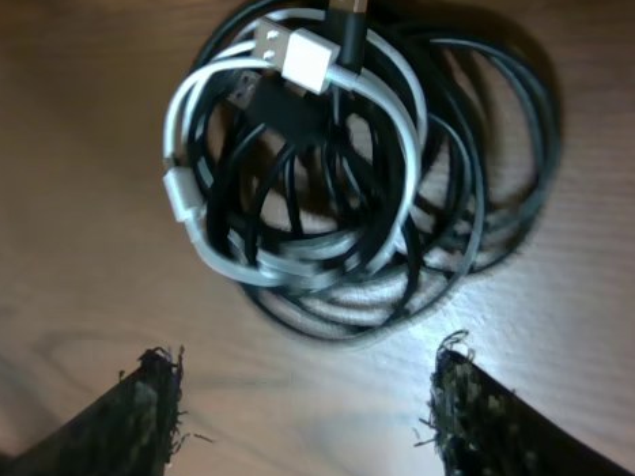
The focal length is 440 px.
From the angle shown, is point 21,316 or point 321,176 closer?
point 321,176

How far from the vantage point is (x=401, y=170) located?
14.2cm

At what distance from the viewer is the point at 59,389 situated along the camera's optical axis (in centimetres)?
32.6

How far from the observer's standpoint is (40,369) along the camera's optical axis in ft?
1.063

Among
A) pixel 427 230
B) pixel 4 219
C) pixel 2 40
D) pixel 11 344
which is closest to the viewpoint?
pixel 427 230

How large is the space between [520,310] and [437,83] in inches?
3.73

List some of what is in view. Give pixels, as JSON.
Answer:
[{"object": "black cables", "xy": [483, 169]}, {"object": "white cable", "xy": [184, 196]}]

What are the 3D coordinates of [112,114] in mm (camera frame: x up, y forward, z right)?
(59, 205, -98)

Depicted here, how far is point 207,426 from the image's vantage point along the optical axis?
0.280m

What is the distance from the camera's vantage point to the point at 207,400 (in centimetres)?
26.8

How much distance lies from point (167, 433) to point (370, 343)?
0.432ft

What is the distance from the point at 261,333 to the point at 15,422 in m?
0.302

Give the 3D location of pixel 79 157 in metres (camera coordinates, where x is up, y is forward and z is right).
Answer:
(0.042, 0.223, -0.124)

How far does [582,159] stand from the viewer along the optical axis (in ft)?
0.490

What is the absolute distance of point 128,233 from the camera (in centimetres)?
23.3

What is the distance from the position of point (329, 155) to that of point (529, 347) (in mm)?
113

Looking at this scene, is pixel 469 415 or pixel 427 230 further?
pixel 427 230

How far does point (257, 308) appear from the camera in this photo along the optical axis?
223 millimetres
